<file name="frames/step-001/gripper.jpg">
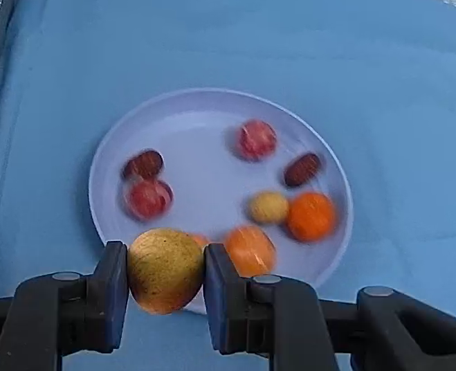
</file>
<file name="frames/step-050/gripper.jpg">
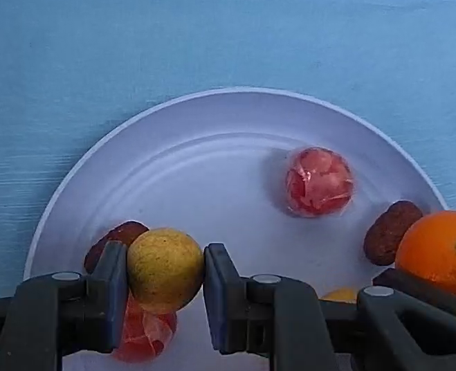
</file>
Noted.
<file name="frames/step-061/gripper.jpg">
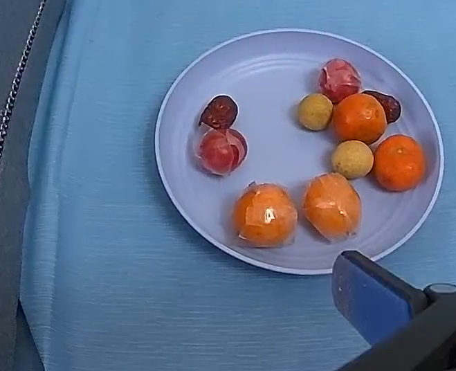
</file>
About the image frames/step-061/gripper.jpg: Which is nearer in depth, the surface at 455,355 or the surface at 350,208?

surface at 455,355

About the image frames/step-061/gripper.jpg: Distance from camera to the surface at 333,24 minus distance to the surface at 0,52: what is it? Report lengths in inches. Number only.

4.2

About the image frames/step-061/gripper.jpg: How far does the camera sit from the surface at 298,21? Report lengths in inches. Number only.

17.1

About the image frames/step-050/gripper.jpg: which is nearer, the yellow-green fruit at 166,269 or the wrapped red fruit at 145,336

yellow-green fruit

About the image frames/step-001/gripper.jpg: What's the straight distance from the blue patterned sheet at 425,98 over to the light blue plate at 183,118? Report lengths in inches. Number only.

10.4

